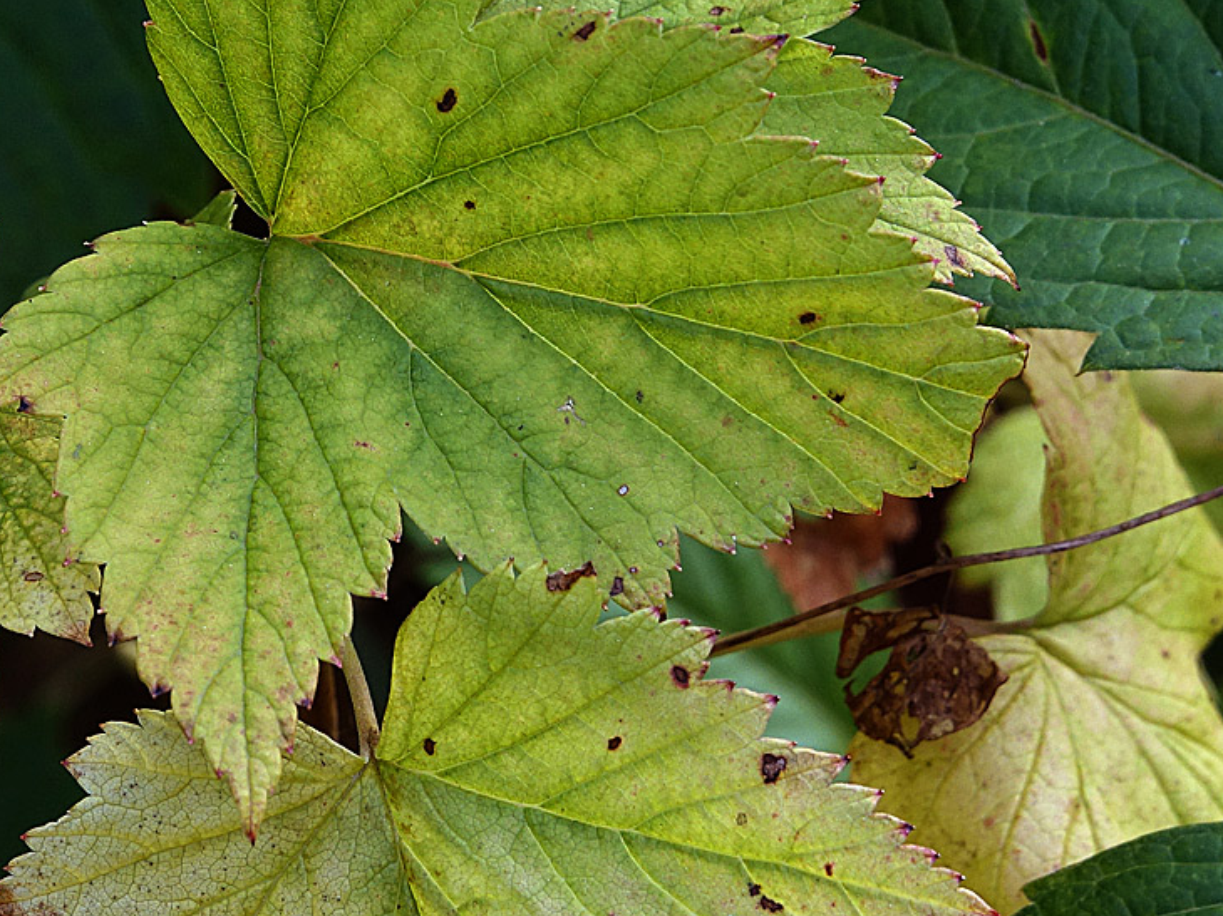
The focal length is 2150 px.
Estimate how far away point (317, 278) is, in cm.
14.2
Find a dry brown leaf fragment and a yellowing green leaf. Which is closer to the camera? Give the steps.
Dry brown leaf fragment: pixel (915, 674), depth ~ 16.4 cm
Yellowing green leaf: pixel (454, 280), depth ~ 14.1 cm
Depths: 14.1 < 16.4
Closer to the camera: yellowing green leaf
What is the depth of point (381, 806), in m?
0.146
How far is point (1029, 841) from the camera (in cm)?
16.9
